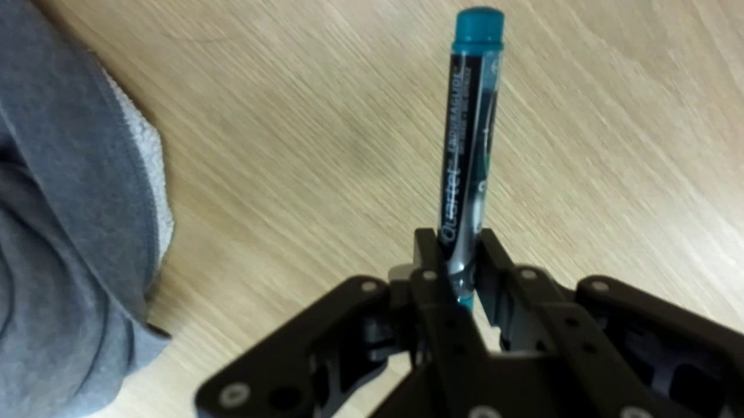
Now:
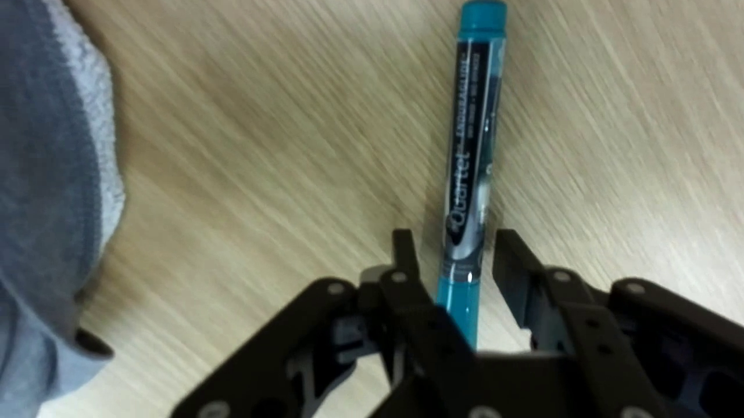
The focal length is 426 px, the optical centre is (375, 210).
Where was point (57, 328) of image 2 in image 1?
[135, 316]
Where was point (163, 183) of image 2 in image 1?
[199, 211]
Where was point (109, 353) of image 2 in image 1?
[168, 336]
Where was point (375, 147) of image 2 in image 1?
[347, 174]
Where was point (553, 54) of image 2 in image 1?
hidden
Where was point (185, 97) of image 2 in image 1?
[210, 150]
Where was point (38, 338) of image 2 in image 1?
[122, 326]
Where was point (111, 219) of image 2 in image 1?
[165, 240]
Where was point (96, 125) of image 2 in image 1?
[153, 175]
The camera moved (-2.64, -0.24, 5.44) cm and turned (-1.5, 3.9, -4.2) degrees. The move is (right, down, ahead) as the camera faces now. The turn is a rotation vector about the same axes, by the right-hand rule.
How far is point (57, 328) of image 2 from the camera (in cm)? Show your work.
Same point in image 1: (135, 316)
Lens distortion: small
With the camera's turn undone = (135, 316) rotated by (1.5, -3.9, 4.2) degrees = (90, 289)
Shift in y = 289 - 328 = -39 px
Pixels from centre = 289 - 210 = 79 px
Depth = (focal length × move down - pixels from centre × move ahead) / shift = (426 × (-0.24) - 79 × 5.44) / (-39) = (-102.24 - 429.76) / (-39) = -532 / (-39) = 13.6 cm
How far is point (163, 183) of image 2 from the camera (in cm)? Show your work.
Same point in image 1: (199, 211)
Lens distortion: small
With the camera's turn undone = (199, 211) rotated by (1.5, -3.9, 4.2) degrees = (165, 185)
Shift in x = 165 - 163 = 2 px, too small to triangulate
Estimated depth ≈ 15.9 cm
